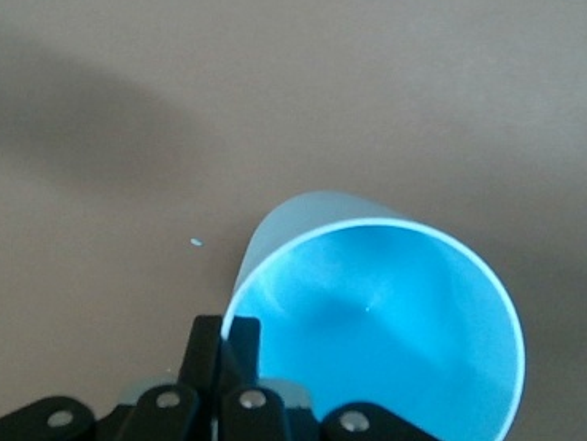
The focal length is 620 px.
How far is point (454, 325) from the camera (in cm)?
18.1
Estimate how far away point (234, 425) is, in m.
0.11
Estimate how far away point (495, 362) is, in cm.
15.8
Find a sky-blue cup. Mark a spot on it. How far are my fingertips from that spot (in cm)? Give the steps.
Where the fingertips would meet: at (225, 375), depth ≈ 16.4 cm
Sky-blue cup: at (380, 311), depth ≈ 21.9 cm
Ahead = object depth - fingertip depth = 21.9 - 16.4 = 5.5 cm
Right of the fingertips ≈ 5.2 cm
Down from the fingertips ≈ -0.2 cm
Straight-line distance = sqrt(ahead^2 + right^2 + down^2) = sqrt(5.5^2 + 5.2^2 + (-0.2)^2) = 7.6 cm
